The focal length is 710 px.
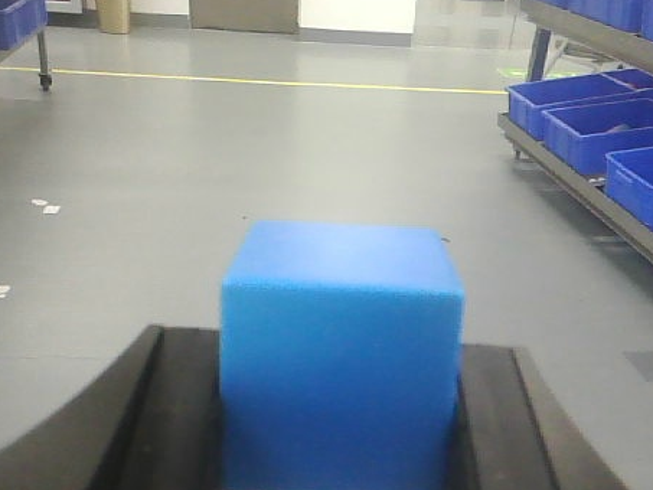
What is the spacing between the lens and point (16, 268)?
2166 mm

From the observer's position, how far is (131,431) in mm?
91

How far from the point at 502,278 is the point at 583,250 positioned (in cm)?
41.8

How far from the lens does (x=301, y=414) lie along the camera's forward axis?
102 millimetres

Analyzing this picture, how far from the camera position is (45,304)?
1992mm

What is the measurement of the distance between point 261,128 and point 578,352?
2046mm

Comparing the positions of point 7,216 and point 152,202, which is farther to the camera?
point 152,202

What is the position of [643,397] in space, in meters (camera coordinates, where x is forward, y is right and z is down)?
(1.789, 0.783, 0.376)

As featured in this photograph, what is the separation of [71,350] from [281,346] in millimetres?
1846

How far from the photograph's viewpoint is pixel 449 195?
2.880 metres

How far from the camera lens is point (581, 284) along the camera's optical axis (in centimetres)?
228.1

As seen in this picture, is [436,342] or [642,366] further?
[642,366]

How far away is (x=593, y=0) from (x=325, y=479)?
8.783ft

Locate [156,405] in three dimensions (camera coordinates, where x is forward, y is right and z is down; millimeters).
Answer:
(97, -23, 22)

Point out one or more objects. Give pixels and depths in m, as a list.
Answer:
- blue block [340,353]: 0.098 m

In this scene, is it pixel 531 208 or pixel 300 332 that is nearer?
pixel 300 332

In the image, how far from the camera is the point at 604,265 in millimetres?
2404

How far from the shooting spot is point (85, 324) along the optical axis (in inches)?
75.38
